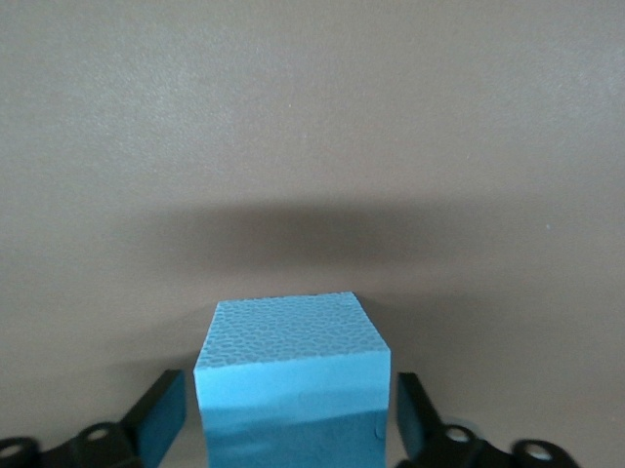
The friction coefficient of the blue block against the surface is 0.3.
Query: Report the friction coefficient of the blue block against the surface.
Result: The blue block's friction coefficient against the surface is 0.3.
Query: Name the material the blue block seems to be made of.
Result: Textured foam
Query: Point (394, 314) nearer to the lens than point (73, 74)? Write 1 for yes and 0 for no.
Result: 0
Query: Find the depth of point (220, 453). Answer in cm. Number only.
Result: 12
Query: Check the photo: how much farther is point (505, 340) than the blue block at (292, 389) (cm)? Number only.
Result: 7
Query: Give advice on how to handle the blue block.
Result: Grip it gently by its opposite sides so that it isn't squashed or dented.
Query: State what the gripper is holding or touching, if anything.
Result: Nothing, apparently; gaps show beside its jaws
